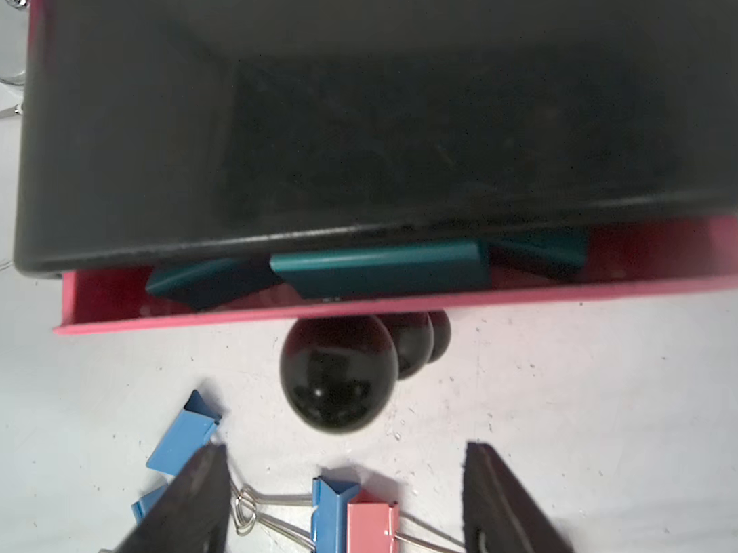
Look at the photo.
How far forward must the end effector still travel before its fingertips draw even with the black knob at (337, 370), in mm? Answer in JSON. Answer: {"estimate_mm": 21}
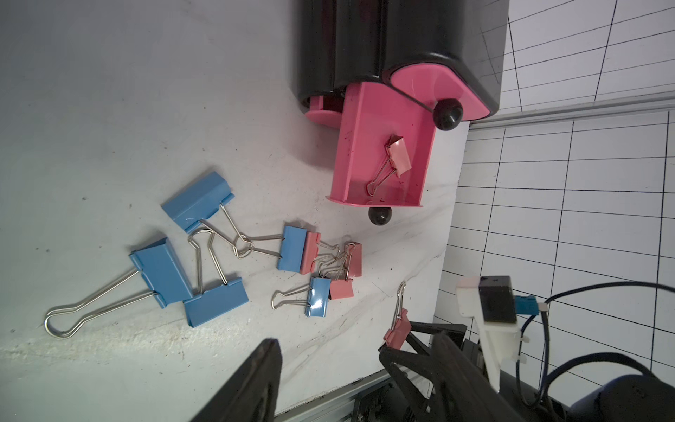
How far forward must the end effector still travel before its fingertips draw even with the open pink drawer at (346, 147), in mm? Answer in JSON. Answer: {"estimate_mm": 174}
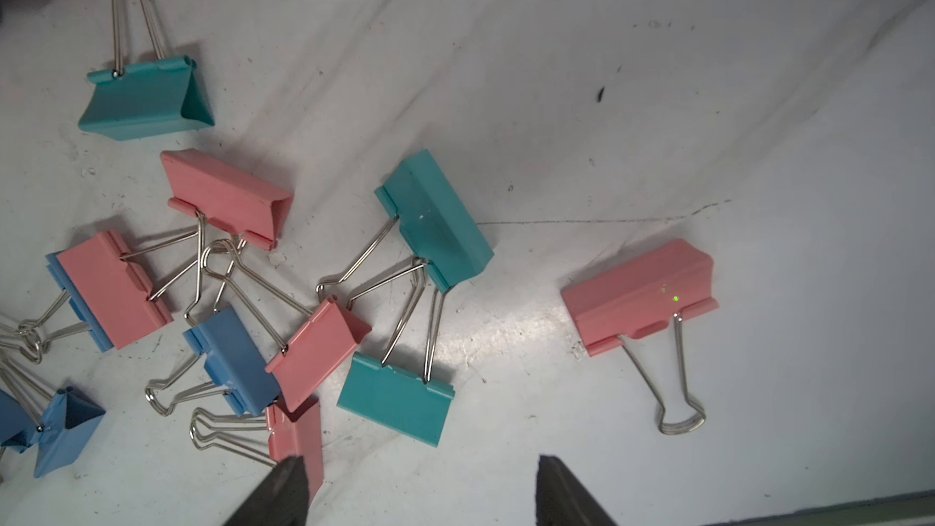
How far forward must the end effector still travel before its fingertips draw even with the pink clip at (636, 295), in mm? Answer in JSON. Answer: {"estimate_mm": 57}
